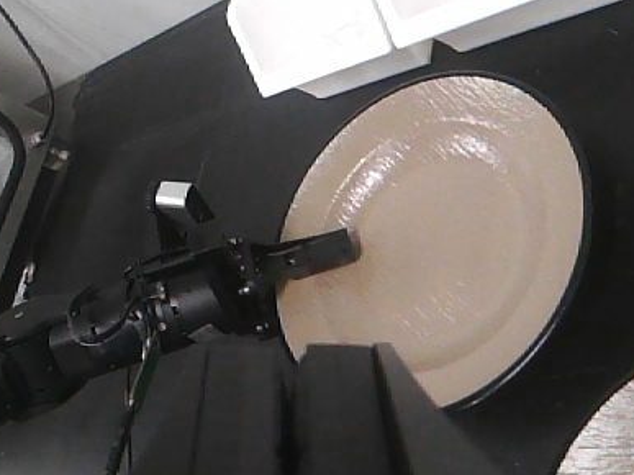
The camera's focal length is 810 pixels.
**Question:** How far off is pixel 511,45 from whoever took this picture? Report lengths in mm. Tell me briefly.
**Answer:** Somewhere near 582 millimeters.

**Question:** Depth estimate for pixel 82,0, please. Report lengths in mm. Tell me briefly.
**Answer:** It's roughly 1063 millimeters from the lens.

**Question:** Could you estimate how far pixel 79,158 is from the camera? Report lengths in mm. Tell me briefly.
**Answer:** 1116 millimeters, roughly.

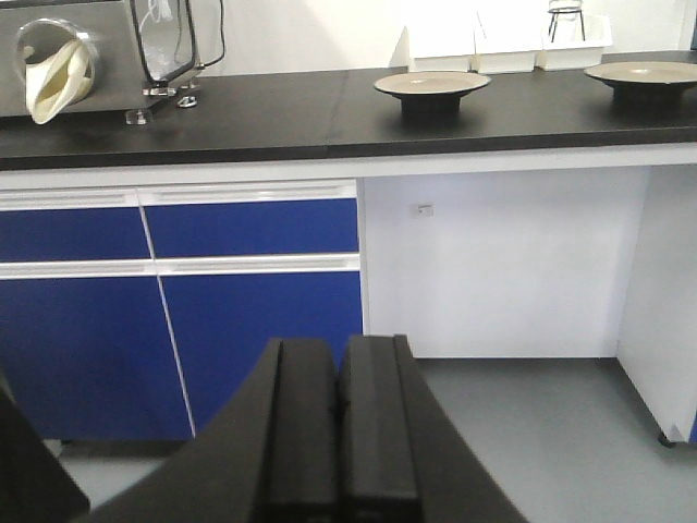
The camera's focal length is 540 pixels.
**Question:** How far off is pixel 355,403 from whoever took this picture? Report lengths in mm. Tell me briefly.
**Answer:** Somewhere near 88 millimeters.

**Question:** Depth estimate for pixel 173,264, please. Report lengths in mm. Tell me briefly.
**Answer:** It's roughly 1024 millimeters from the lens.

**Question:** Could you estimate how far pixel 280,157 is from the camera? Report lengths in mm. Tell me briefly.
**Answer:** 905 millimeters, roughly.

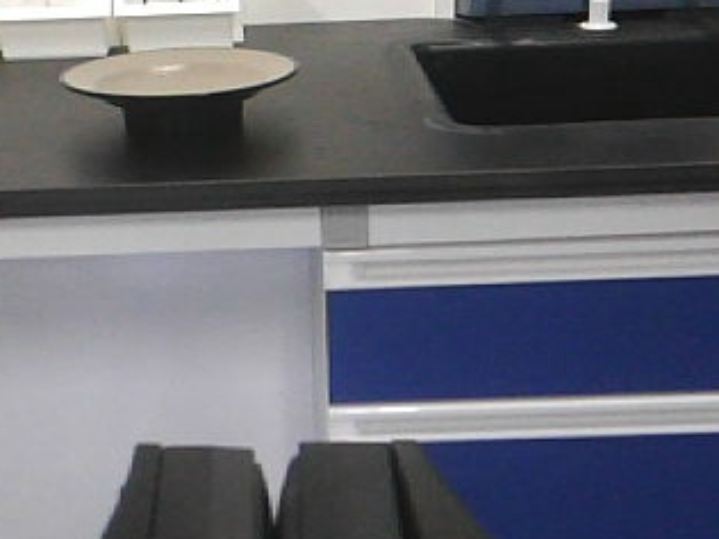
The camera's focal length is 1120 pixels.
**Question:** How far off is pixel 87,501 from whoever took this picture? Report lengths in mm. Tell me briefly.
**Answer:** Somewhere near 1438 millimeters.

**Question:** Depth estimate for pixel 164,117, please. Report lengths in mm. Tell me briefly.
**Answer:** It's roughly 1021 millimeters from the lens.

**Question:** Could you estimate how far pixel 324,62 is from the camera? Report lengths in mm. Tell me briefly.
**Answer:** 1330 millimeters, roughly.

